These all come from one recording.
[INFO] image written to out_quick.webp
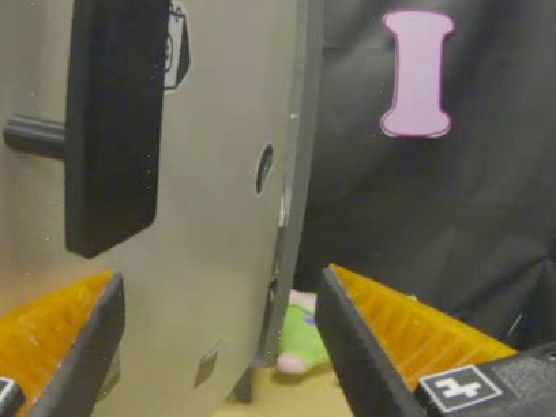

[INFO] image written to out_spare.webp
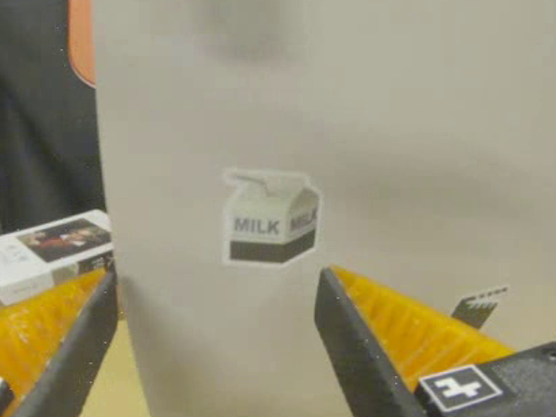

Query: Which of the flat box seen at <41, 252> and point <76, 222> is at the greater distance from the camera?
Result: point <76, 222>
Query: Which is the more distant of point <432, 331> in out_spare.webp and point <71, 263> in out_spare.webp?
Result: point <71, 263> in out_spare.webp
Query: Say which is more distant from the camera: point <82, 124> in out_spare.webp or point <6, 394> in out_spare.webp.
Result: point <82, 124> in out_spare.webp
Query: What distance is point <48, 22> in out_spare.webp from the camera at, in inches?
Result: 32.2
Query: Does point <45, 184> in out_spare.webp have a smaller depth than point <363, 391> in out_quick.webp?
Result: no
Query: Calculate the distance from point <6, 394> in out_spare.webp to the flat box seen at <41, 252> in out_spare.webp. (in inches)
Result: 23.4
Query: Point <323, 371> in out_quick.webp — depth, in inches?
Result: 26.1
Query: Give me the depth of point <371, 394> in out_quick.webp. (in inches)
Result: 4.1
